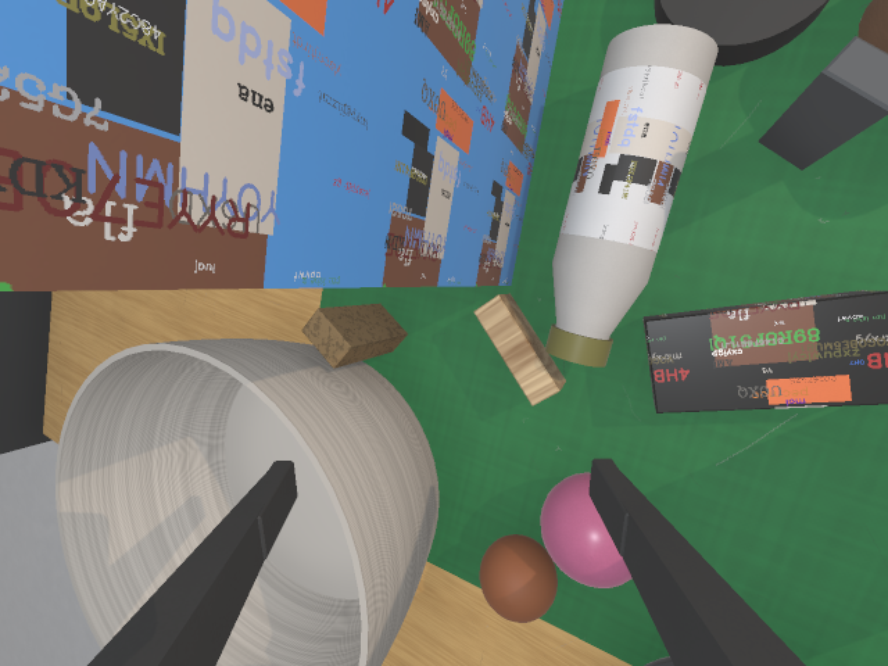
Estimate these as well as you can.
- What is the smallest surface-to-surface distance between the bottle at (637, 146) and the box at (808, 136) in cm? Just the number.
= 2.7
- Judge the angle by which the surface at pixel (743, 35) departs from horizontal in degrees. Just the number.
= 1
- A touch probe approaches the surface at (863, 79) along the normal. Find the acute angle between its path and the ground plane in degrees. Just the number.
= 90
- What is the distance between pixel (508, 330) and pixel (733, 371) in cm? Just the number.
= 10.1
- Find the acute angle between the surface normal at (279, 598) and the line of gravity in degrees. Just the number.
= 77
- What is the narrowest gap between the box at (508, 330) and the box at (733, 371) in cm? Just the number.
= 4.2
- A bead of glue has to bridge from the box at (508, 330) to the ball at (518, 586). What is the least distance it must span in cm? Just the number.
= 7.8
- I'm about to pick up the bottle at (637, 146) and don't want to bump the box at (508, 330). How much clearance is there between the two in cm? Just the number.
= 0.5
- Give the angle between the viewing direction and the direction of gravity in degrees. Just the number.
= 24
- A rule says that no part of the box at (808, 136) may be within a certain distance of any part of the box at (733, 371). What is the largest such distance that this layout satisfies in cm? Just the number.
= 5.6
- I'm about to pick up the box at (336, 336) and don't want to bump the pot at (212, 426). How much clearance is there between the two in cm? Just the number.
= 0.6
